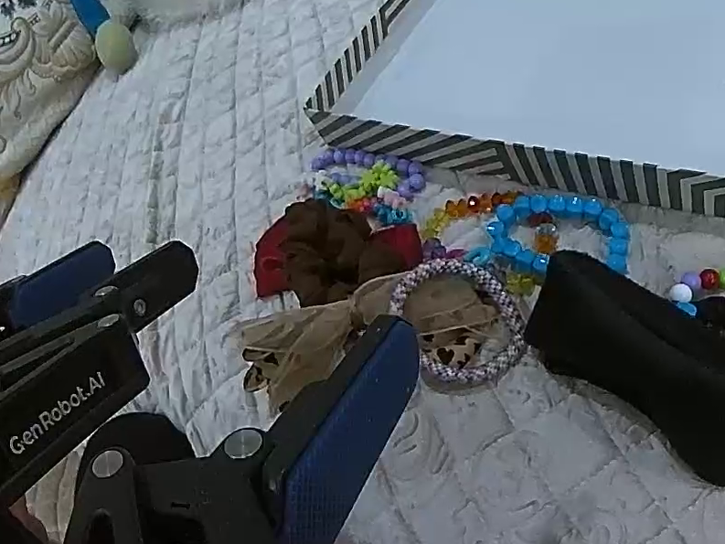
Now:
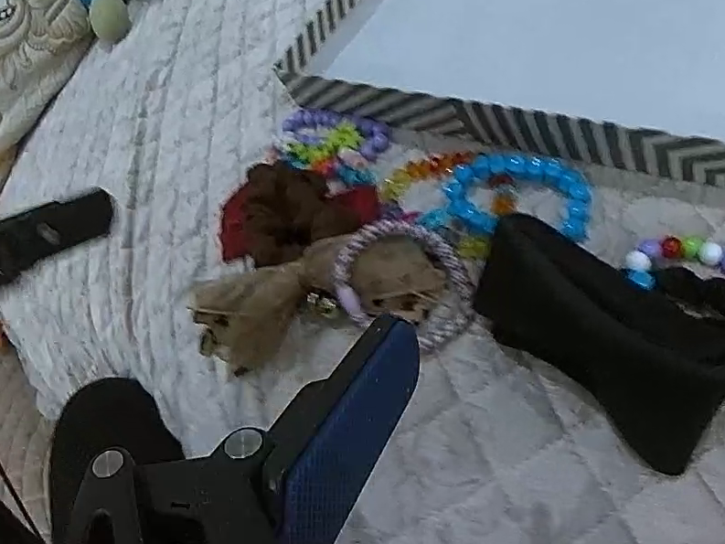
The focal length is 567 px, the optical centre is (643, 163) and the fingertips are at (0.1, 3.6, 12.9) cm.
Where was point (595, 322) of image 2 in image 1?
[648, 350]
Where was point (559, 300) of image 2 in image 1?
[613, 330]
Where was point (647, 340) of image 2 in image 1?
[701, 365]
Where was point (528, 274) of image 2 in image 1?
[582, 307]
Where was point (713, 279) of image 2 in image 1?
out of view
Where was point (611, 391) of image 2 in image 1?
[663, 413]
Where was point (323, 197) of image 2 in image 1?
[365, 236]
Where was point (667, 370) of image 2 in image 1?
[718, 392]
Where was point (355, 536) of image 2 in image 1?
out of view
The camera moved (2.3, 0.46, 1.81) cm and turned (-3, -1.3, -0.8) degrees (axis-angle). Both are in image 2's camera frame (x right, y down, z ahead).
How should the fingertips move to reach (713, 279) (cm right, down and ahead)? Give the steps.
Same point in image 1: out of view, so can't triangulate
Depth by eye ≈ 21.8 cm
Right of the camera ≈ 2.8 cm
Down from the camera ≈ 4.6 cm
From the fingertips = (right, down, depth) - fingertips = (2.8, 4.6, 21.8) - (0.1, 3.6, 12.9) = (2.7, 1.0, 8.9) cm
Between the fingers? no
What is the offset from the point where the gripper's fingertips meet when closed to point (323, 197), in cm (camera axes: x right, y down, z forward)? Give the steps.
Same point in image 1: (365, 236)
Lens distortion: too large to triangulate
Depth by eye ≈ 24.4 cm
Right of the camera ≈ -15.6 cm
Down from the camera ≈ 1.6 cm
From the fingertips = (right, down, depth) - fingertips = (-15.6, 1.6, 24.4) - (0.1, 3.6, 12.9) = (-15.7, -2.0, 11.5) cm
Between the fingers? no
